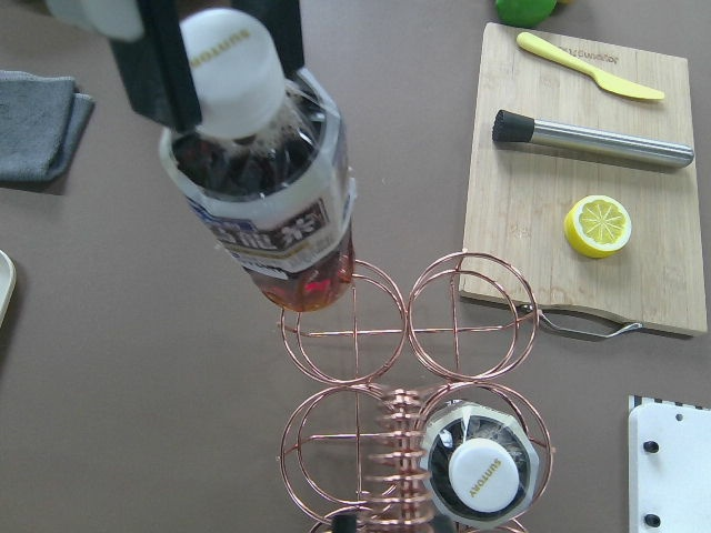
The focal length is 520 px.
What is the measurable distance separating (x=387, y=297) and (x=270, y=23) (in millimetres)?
342

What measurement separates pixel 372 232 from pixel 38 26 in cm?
44.0

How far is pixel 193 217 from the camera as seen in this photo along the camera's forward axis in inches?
20.06

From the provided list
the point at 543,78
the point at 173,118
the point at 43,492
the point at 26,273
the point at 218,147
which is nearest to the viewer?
the point at 173,118

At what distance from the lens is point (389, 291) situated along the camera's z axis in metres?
0.49

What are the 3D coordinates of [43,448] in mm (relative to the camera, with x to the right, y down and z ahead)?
(-263, 151, 434)

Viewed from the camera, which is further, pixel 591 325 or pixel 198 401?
pixel 591 325

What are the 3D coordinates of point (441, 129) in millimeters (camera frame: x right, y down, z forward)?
(93, -152, 561)

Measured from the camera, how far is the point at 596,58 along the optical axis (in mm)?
600

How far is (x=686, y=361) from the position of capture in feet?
1.62

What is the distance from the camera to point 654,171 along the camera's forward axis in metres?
0.56

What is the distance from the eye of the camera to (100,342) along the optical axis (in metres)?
0.47

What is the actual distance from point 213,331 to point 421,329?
0.19 metres

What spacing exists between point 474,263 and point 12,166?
456mm

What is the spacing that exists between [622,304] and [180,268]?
0.42m

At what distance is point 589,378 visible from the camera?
48.4 centimetres

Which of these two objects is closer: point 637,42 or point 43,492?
point 43,492

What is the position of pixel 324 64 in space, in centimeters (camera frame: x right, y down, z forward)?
(-3.5, -22.9, 57.7)

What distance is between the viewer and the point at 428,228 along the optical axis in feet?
1.71

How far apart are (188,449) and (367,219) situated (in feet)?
0.88

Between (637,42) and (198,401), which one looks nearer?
(198,401)

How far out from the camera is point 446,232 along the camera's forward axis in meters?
0.52

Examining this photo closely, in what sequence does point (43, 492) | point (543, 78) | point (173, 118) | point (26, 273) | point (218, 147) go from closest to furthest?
point (173, 118), point (218, 147), point (43, 492), point (26, 273), point (543, 78)
